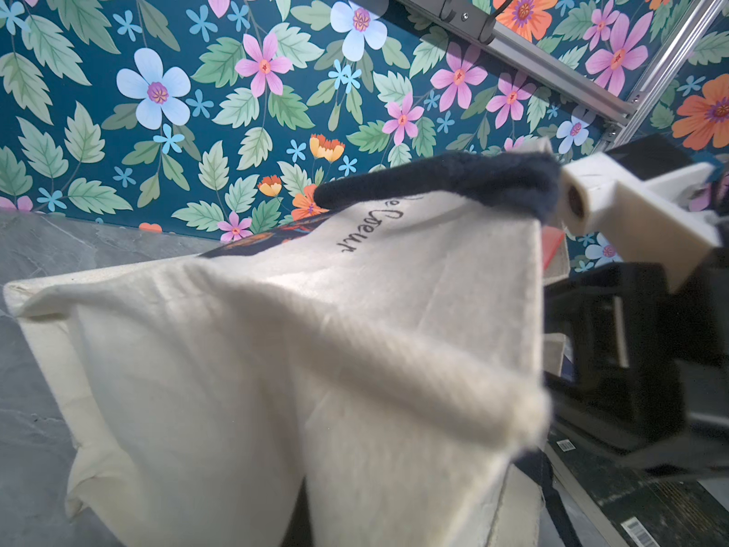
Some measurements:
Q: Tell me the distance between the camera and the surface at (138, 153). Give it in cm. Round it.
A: 41 centimeters
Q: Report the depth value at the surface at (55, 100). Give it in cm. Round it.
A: 35 centimeters
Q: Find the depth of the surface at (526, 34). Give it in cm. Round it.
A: 51 centimeters
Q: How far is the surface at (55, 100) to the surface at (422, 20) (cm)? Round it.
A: 50 centimeters
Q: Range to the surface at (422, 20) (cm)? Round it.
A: 46 centimeters
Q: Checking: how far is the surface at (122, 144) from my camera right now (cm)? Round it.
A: 40 centimeters
